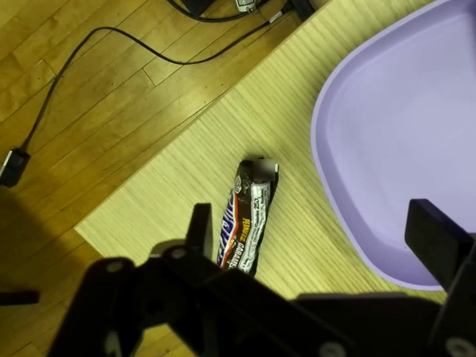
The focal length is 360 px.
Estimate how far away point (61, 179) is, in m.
1.050
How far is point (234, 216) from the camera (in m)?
0.258
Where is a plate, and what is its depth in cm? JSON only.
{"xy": [407, 124], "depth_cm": 25.0}
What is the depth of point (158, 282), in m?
0.105
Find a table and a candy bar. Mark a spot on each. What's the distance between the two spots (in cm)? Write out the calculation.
Table: pixel (174, 183), depth ≈ 27.1 cm
Candy bar: pixel (247, 218), depth ≈ 25.2 cm
Gap across the image ≈ 5.9 cm
Depth gap = 27.1 − 25.2 = 1.9 cm
Straight-line distance = √(gap across the image² + depth gap²) = √(5.9² + 1.9²) = 6.2 cm
